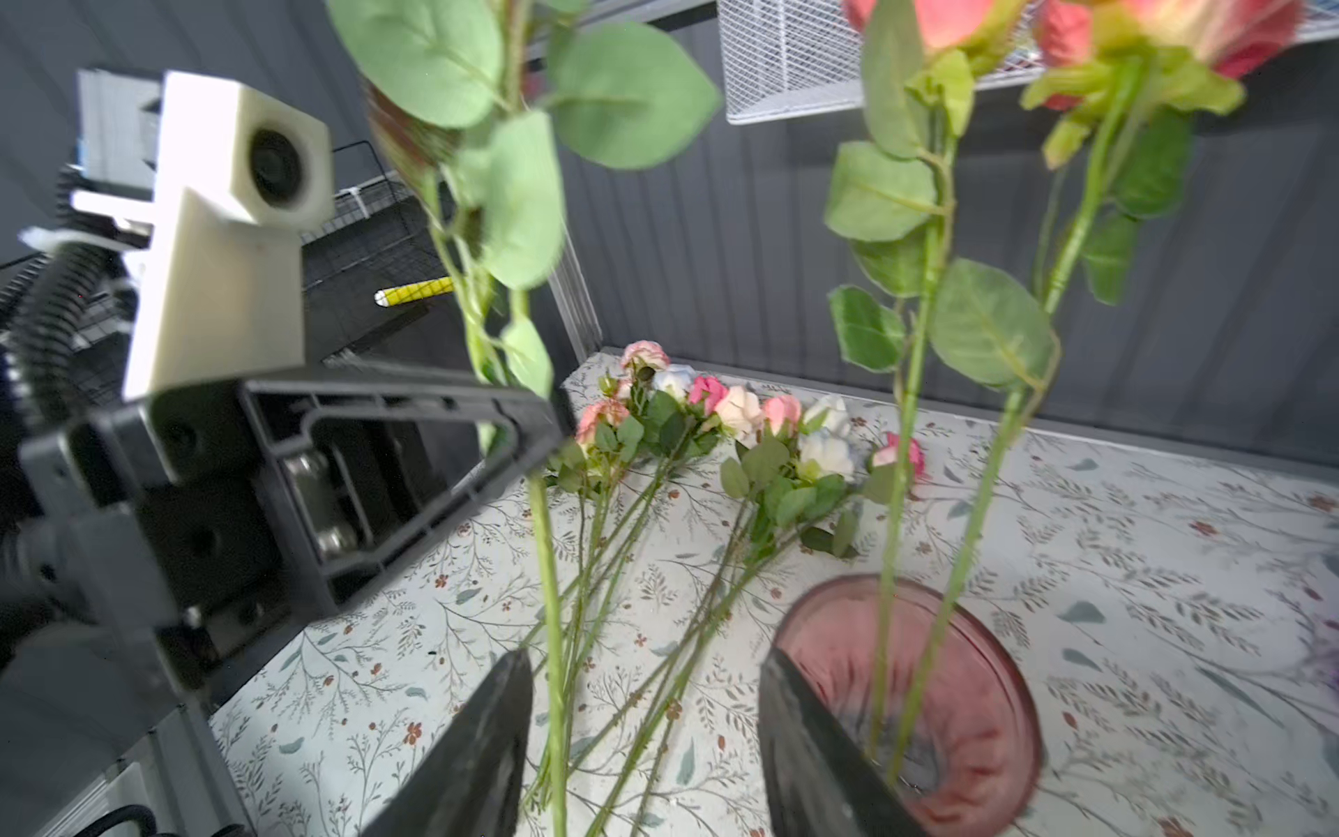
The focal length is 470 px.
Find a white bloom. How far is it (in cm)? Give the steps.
Location: (825, 451)
Edge pixels: (799, 454), (851, 456)
Size in pixels = √((851 - 799)² + (456 - 454)²) = 52 px
Real size ≈ 5.3 cm
Distance = focal length · real size / size in pixels = 470 · 5.3 / 52 = 47.9 cm
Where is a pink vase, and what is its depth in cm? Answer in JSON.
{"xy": [973, 754], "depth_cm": 19.0}
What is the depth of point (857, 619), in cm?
23.1
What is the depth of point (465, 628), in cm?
52.6
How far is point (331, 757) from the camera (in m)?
0.455
